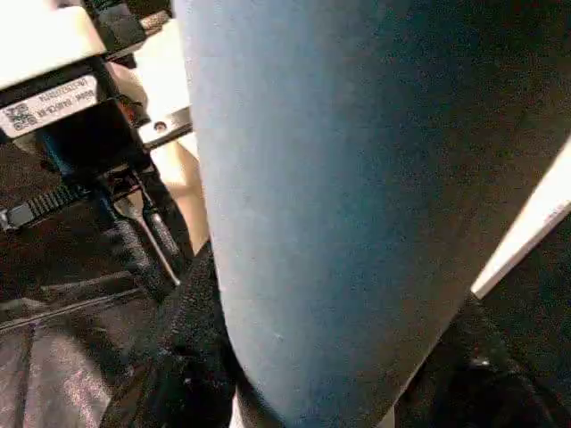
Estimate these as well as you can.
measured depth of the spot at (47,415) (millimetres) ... 216
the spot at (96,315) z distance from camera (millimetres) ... 265
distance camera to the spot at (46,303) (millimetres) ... 273
